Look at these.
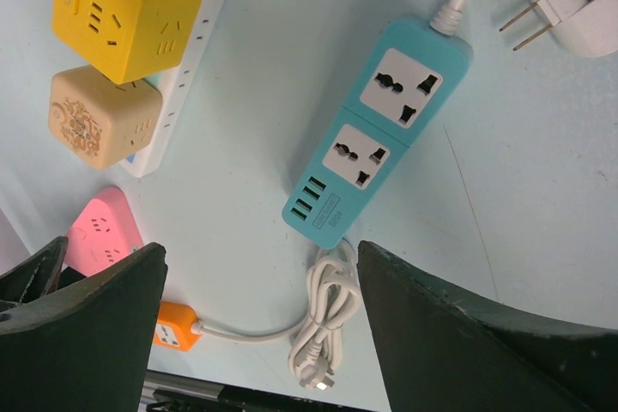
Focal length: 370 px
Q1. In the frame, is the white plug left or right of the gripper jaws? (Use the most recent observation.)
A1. right

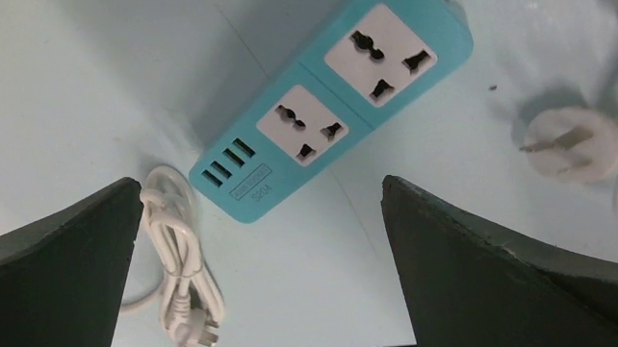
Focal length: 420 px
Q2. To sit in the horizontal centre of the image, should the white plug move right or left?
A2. left

